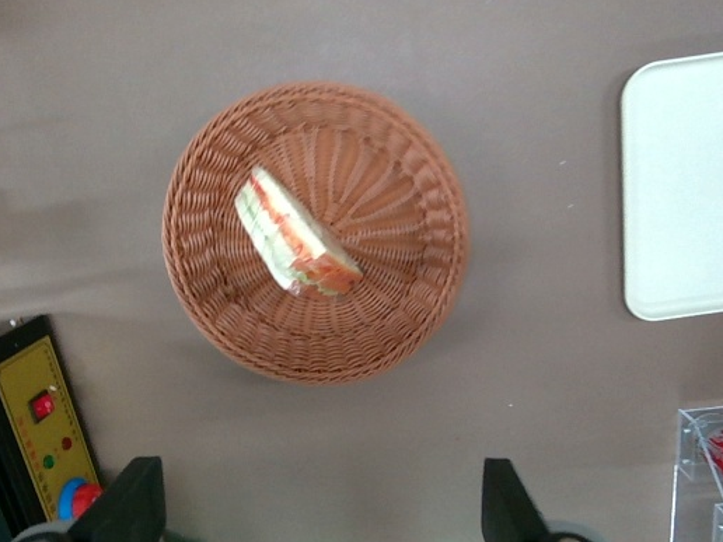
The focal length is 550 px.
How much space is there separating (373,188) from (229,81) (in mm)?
176

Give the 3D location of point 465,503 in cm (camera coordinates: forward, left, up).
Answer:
(64.9, -12.7, -28.4)

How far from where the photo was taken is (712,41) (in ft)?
1.74

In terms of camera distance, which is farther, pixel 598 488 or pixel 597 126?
pixel 598 488

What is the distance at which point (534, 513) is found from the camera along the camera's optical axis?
0.12 meters

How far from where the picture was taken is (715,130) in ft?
1.79

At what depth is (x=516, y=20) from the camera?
52.8cm

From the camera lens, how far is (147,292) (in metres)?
0.59

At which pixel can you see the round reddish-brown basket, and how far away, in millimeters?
(426, 280), 556 millimeters

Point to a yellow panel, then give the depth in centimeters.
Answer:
(37, 412), 54.6 centimeters

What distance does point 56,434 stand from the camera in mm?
570

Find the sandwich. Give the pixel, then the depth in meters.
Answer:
[294, 238], 0.468 meters

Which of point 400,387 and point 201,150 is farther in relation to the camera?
point 400,387

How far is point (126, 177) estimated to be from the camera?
56.7 cm

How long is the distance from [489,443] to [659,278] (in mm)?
264

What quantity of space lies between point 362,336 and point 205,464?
25.5cm

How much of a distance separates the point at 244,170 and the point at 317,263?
0.16 metres

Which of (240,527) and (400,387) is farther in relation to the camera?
(240,527)

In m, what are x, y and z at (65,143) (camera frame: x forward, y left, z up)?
(0.560, 0.302, 0.129)

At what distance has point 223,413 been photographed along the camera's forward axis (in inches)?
24.66
